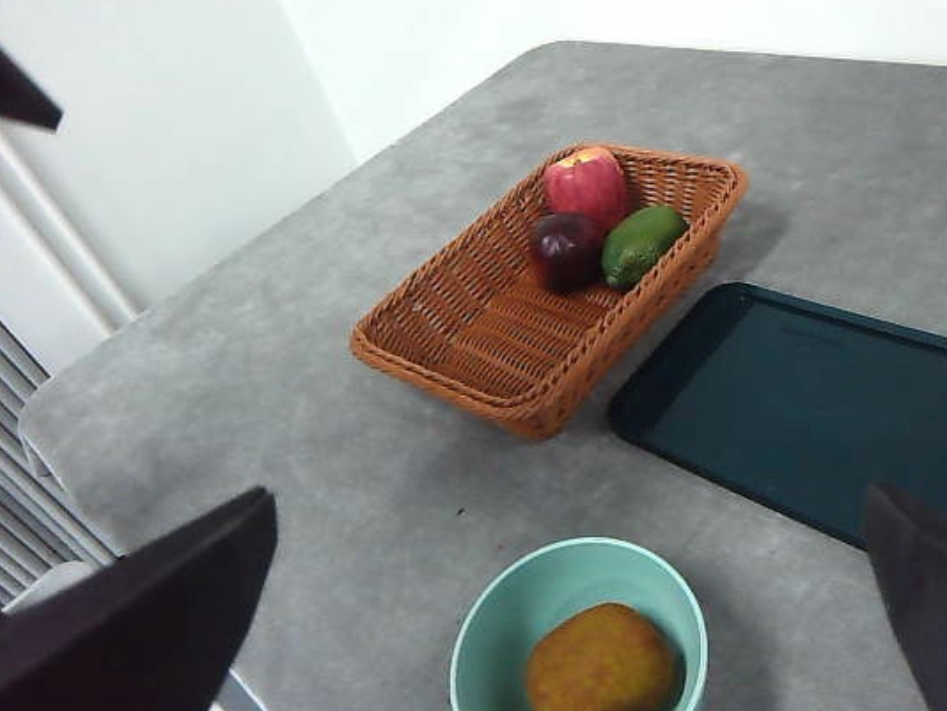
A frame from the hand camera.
Query: Tell the distance of the fingers tips to the dark teal tray at <875, 408>. Tell me briefly.
Result: Around 41.3cm to the dark teal tray at <875, 408>.
Query: Would a move to the left bring the gripper in line with the bowl at <500, 621>?
Result: yes
Query: Along the direction of approach, how far does the bowl at <500, 621> lie ahead of the tips? Tell me briefly.
Result: Roughly 22.2cm ahead of the tips.
